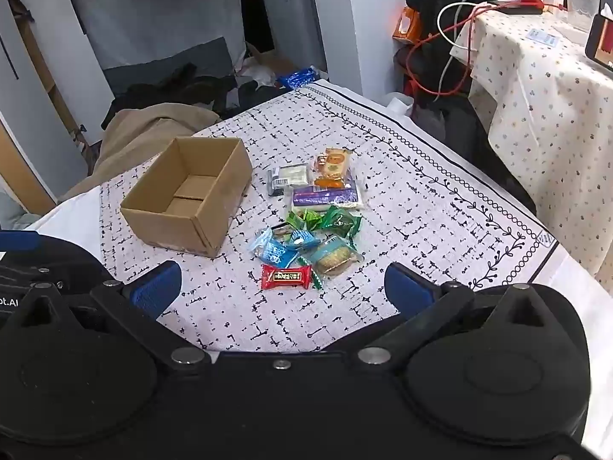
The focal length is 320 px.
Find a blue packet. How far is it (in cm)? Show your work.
Location: (266, 247)
Edges: (257, 237), (289, 265)
Size in the image = √((289 − 257)² + (265 − 237)²) = 43 px
Real size ≈ 6.3 cm
Depth = focal length × real size / size in the image = 320 × 6.3 / 43 = 46.9 cm
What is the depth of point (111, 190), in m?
0.681
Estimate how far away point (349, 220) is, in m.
0.447
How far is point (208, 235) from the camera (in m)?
0.445
